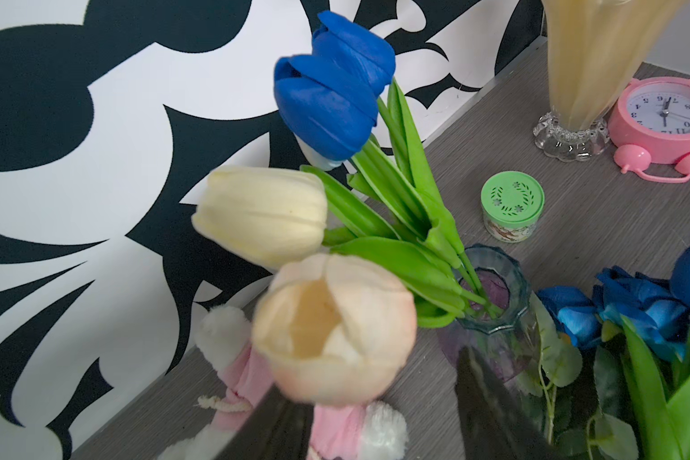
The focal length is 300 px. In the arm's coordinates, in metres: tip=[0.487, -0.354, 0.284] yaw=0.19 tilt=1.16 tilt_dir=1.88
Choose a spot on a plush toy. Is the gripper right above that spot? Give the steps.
Plush toy: pixel (359, 433)
Going straight down, the gripper lands at: (455, 423)
Gap right in the image: about -0.080 m
Gap up in the image: about -0.009 m
Image right, in the arm's axes = (cos(yaw), sin(yaw)) = (cos(0.19), sin(0.19)) = (0.982, 0.189)
Image up, in the arm's axes = (-sin(yaw), cos(yaw)) = (-0.189, 0.982)
Move = gap right * image right + gap up * image up = -0.080 * (0.982, 0.189) + (-0.009) * (-0.189, 0.982) = (-0.077, -0.024) m
New position = tip + move = (0.487, -0.354) + (-0.077, -0.024) = (0.410, -0.378) m
Length of the move = sqrt((-0.077)^2 + (-0.024)^2) = 0.081 m
Lined up (within 0.02 m)? 0.081 >= 0.02, so no
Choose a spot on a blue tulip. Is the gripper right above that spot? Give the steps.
Blue tulip: pixel (347, 43)
Going straight down, the gripper lands at: (455, 423)
Gap right in the image: about -0.004 m
Gap up in the image: about 0.113 m
Image right, in the arm's axes = (cos(yaw), sin(yaw)) = (cos(0.19), sin(0.19)) = (0.982, 0.189)
Image up, in the arm's axes = (-sin(yaw), cos(yaw)) = (-0.189, 0.982)
Move = gap right * image right + gap up * image up = -0.004 * (0.982, 0.189) + 0.113 * (-0.189, 0.982) = (-0.025, 0.110) m
New position = tip + move = (0.487, -0.354) + (-0.025, 0.110) = (0.462, -0.244) m
Length of the move = sqrt((-0.025)^2 + 0.110^2) = 0.113 m
Lined up (within 0.02 m)? 0.113 >= 0.02, so no
